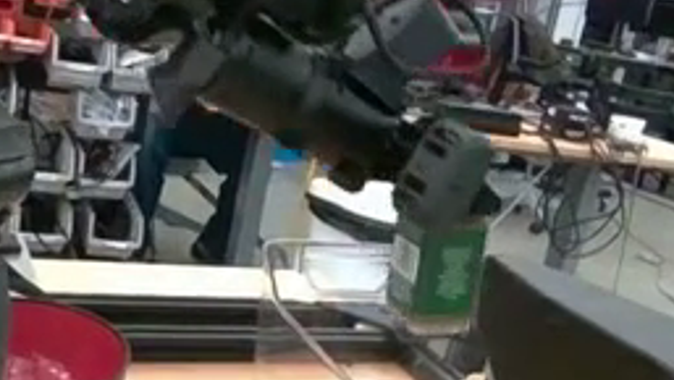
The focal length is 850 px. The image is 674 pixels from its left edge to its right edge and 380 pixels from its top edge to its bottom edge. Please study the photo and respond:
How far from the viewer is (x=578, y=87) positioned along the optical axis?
9.789 feet

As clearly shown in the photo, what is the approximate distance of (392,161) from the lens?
49.0 cm

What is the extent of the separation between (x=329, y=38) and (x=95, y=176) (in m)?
1.892

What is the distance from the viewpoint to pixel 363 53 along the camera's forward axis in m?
0.472

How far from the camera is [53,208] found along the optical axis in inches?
86.64

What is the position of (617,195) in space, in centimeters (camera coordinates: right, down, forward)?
(88.3, 1.0, 300.4)

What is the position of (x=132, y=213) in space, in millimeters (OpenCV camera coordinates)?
(-574, 67, 2323)

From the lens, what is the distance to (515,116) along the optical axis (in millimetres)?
2630

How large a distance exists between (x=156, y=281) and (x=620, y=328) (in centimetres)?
66.6

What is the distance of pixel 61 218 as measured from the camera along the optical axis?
219.2 centimetres

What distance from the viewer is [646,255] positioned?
433.3 centimetres

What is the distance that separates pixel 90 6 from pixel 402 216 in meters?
0.207

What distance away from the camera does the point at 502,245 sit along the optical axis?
161.79 inches

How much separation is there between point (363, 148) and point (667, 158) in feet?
8.355

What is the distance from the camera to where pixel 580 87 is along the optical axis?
2981 millimetres

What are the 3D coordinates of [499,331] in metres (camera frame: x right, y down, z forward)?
(0.019, 0.017, 0.109)
